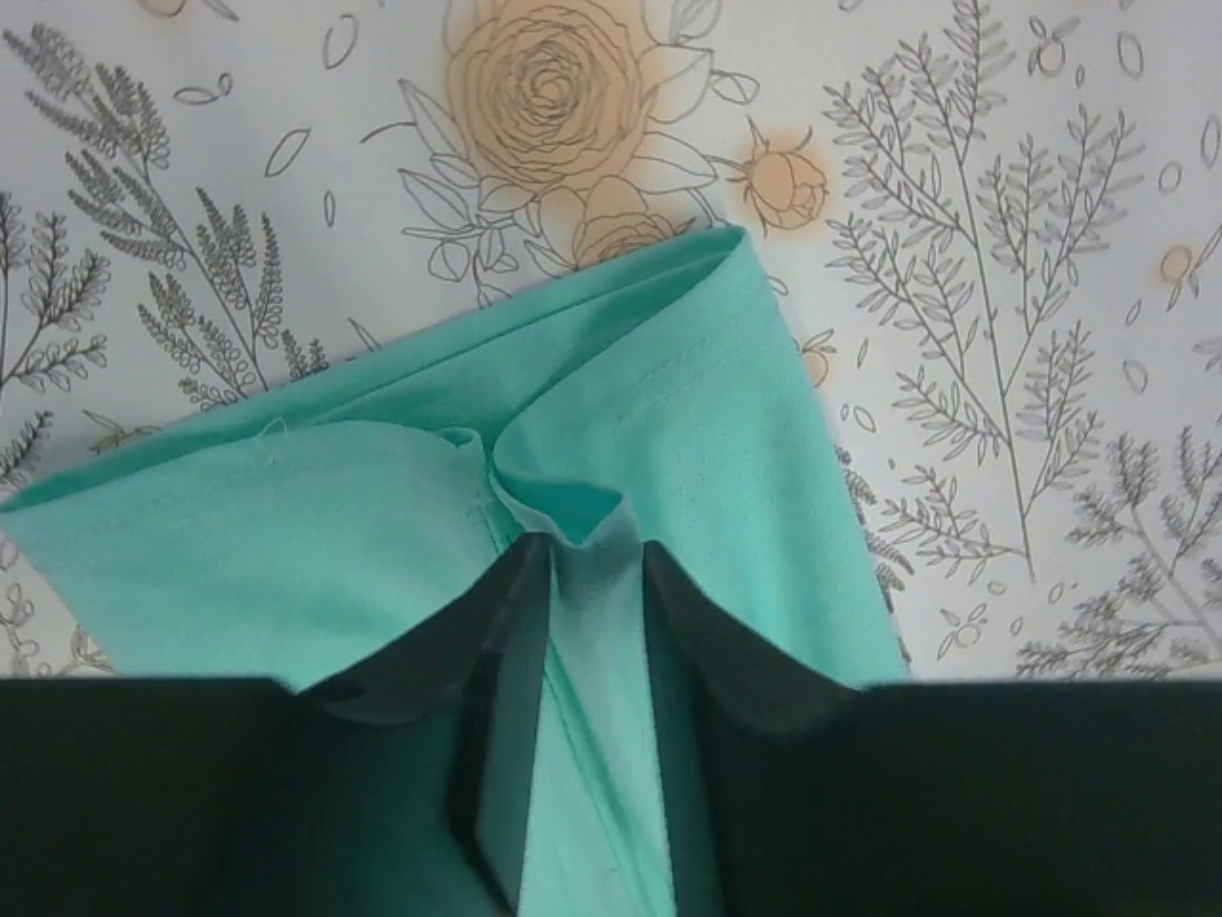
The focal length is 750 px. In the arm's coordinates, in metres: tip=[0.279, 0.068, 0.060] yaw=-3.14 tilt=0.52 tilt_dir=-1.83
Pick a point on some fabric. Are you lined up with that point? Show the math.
Fabric: pixel (631, 402)
Spot straight below the gripper: (570, 490)
Error right in the picture: about 0.015 m
Error up in the picture: about 0.020 m
Picture right, in the arm's axes = (cos(yaw), sin(yaw)) = (cos(-3.14), sin(-3.14)) = (-1.000, -0.002)
Picture up, in the arm's axes = (-sin(yaw), cos(yaw)) = (0.002, -1.000)
Move = error right * picture right + error up * picture up = 0.015 * (-1.000, -0.002) + 0.020 * (0.002, -1.000) = (-0.015, -0.020) m
New position = tip + move = (0.279, 0.068) + (-0.015, -0.020) = (0.264, 0.048) m
Length of the move = sqrt((-0.015)^2 + (-0.020)^2) = 0.025 m
Lined up (within 0.02 m)? 0.025 >= 0.02, so no
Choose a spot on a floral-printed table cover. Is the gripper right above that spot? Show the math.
Floral-printed table cover: pixel (256, 190)
Spot straight below the gripper: (570, 490)
Error right in the picture: about -0.065 m
Error up in the picture: about 0.067 m
Picture right, in the arm's axes = (cos(yaw), sin(yaw)) = (cos(-3.14), sin(-3.14)) = (-1.000, -0.002)
Picture up, in the arm's axes = (-sin(yaw), cos(yaw)) = (0.002, -1.000)
Move = error right * picture right + error up * picture up = -0.065 * (-1.000, -0.002) + 0.067 * (0.002, -1.000) = (0.065, -0.067) m
New position = tip + move = (0.279, 0.068) + (0.065, -0.067) = (0.344, 0.001) m
Length of the move = sqrt(0.065^2 + (-0.067)^2) = 0.093 m
Lined up (within 0.02 m)? 0.093 >= 0.02, so no
